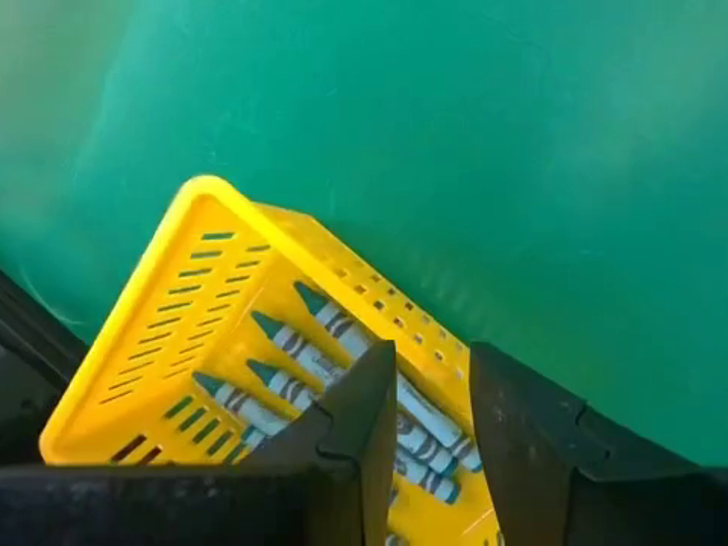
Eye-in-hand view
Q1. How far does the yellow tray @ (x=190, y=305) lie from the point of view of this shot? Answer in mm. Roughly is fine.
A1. 158 mm

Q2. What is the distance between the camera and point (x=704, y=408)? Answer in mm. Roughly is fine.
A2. 153 mm

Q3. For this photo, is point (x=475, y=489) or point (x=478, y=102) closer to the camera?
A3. Point (x=478, y=102)

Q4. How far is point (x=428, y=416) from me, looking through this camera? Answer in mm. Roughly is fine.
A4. 170 mm

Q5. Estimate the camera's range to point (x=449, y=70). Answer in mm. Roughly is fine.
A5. 151 mm

